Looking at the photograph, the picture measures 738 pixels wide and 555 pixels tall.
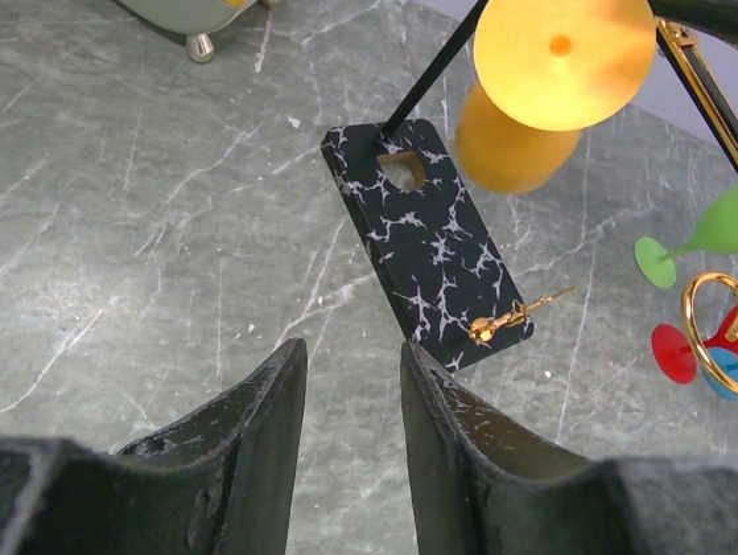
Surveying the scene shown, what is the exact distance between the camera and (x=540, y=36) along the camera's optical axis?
22.9 cm

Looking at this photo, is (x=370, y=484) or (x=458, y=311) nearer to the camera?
(x=370, y=484)

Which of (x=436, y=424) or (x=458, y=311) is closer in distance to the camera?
(x=436, y=424)

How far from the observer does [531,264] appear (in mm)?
584

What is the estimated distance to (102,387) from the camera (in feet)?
1.149

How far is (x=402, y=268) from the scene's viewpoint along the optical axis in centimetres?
47.9

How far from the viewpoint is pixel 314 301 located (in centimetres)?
44.8

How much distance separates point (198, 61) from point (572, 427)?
51.3cm

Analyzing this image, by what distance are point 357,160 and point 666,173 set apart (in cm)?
54.9

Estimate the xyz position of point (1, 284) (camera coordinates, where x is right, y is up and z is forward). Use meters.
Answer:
(-0.254, -0.005, 0.348)

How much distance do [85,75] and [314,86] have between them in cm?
21.8

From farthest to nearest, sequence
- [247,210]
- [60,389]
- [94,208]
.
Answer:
1. [247,210]
2. [94,208]
3. [60,389]

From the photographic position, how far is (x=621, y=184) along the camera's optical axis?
0.728 meters

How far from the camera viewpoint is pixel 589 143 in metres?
0.733

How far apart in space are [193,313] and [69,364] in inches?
3.61

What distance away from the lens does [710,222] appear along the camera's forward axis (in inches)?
23.69

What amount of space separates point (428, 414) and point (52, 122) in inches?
17.10

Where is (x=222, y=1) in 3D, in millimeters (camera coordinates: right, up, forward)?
(-118, 221, 414)

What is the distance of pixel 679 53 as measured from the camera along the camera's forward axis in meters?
0.296

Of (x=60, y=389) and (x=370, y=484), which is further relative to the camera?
(x=370, y=484)

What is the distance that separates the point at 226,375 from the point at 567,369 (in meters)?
0.354

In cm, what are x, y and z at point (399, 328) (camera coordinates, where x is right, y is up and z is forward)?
(2.8, -4.7, 47.5)

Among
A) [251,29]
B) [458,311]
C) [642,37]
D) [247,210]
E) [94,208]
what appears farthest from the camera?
[251,29]
